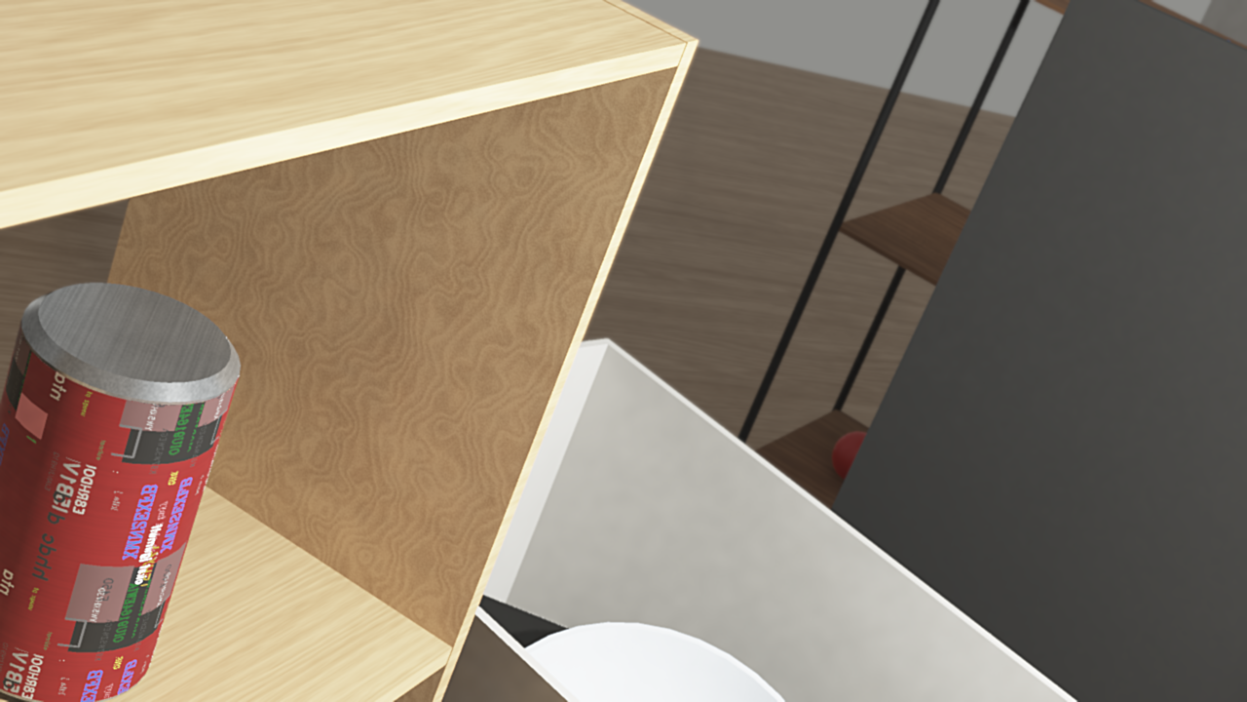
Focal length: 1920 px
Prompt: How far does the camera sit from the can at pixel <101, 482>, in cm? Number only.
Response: 56.6

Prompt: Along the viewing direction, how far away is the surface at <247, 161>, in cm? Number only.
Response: 42.2

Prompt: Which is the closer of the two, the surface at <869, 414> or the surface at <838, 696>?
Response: surface at <838, 696>

